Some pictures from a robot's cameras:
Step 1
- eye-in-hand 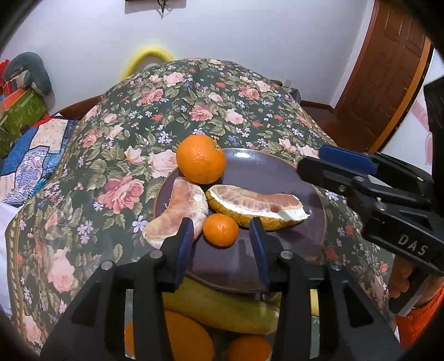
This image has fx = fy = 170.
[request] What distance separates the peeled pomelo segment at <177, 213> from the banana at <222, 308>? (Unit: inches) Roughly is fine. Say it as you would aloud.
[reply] Four inches.
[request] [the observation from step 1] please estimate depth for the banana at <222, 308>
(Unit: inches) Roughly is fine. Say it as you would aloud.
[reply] Four inches.
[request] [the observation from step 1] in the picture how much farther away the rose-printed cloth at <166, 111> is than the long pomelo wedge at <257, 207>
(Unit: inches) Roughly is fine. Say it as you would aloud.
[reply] Five inches.
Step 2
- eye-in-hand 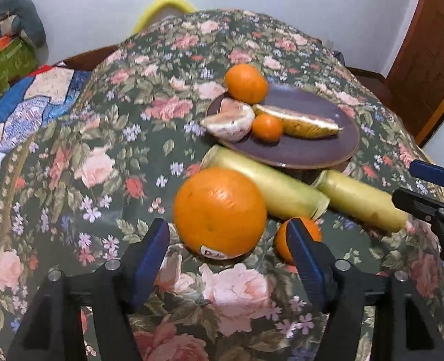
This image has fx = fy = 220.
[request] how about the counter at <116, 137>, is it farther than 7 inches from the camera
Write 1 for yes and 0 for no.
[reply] 1
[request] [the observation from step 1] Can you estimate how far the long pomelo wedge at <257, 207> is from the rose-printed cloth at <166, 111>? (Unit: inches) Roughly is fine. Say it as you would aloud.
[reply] Ten inches.
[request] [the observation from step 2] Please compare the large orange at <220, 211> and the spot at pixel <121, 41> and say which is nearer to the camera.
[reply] The large orange at <220, 211>.
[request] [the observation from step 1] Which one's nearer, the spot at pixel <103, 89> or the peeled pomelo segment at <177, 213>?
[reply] The peeled pomelo segment at <177, 213>.
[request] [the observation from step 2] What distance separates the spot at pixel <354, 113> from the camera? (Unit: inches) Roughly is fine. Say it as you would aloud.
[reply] Eleven inches.
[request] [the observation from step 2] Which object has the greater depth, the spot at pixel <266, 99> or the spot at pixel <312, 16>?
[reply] The spot at pixel <312, 16>.
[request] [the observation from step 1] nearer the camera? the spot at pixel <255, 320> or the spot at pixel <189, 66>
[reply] The spot at pixel <255, 320>.
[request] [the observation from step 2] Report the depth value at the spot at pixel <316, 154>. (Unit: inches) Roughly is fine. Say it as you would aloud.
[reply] Nine inches.
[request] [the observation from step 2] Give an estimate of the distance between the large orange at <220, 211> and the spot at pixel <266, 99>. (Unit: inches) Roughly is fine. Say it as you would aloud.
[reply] Nine inches.
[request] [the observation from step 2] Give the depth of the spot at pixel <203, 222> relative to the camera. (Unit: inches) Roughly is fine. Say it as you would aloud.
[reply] Five inches.
